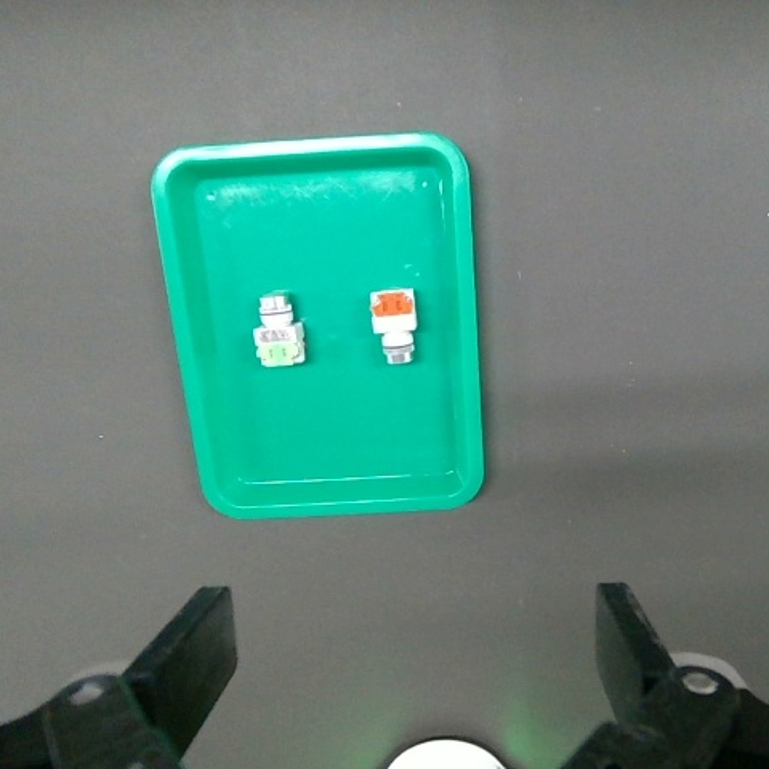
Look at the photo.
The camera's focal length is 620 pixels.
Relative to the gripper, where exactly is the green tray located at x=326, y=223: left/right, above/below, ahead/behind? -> left by 10.5cm / up by 17.5cm / forward by 39.6cm
